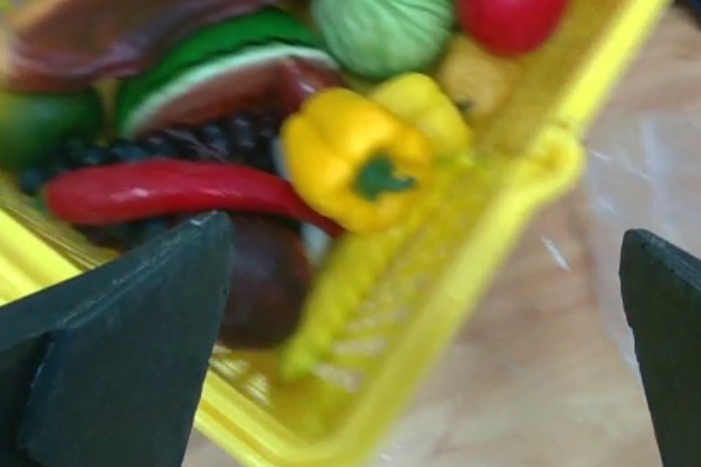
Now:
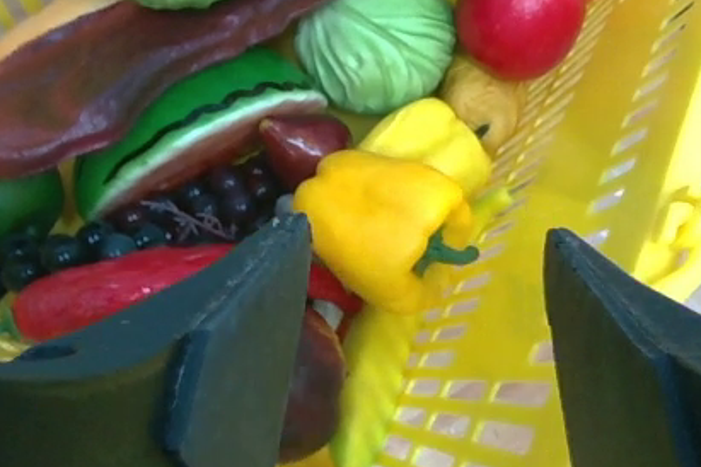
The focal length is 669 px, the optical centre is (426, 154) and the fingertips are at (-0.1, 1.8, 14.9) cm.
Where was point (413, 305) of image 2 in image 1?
[363, 225]
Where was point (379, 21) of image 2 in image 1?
out of view
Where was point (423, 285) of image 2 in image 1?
[374, 208]
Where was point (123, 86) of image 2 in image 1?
[154, 26]
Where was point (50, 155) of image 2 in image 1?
[89, 76]
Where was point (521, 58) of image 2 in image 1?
[506, 36]
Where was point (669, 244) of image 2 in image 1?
[539, 160]
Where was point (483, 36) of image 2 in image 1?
[476, 14]
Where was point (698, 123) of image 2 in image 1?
[596, 71]
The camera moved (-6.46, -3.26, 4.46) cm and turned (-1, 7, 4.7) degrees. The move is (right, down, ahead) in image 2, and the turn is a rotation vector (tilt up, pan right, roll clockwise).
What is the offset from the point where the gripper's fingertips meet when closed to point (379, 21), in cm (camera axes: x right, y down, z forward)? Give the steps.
Match in image 1: out of view, so can't triangulate
Estimated depth ≈ 39.3 cm
Right of the camera = (x - centre x) * depth / focal length = (379 - 426) * 39.3 / 669 = -2.8 cm
Down from the camera = (y - centre y) * depth / focal length = (21 - 154) * 39.3 / 669 = -7.8 cm
From the fingertips = (right, down, depth) - fingertips = (-2.8, -7.8, 39.3) - (-0.1, 1.8, 14.9) = (-2.7, -9.6, 24.4) cm
Between the fingers? no
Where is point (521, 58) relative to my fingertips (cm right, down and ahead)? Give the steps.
Match in image 1: (506, 36)
Lens distortion: small
Without the rotation = (506, 36) rotated by (1, -7, -4.7) degrees = (414, 22)
Disparity in x = 414 - 521 = -107 px
Pixels from centre = 414 - 426 = -12 px
Depth = (focal length * move right - pixels from centre * move ahead) / disparity = (669 * (-6.46) - (-12) * 4.46) / (-107) = (-4321.74 - (-53.52)) / (-107) = -4268.22 / (-107) = 39.9 cm
Right of the camera = (x - centre x) * depth / focal length = (521 - 426) * 39.9 / 669 = 5.7 cm
Down from the camera = (y - centre y) * depth / focal length = (58 - 154) * 39.9 / 669 = -5.7 cm
From the fingertips = (right, down, depth) - fingertips = (5.7, -5.7, 39.9) - (-0.1, 1.8, 14.9) = (5.8, -7.5, 25.0) cm
Between the fingers? no
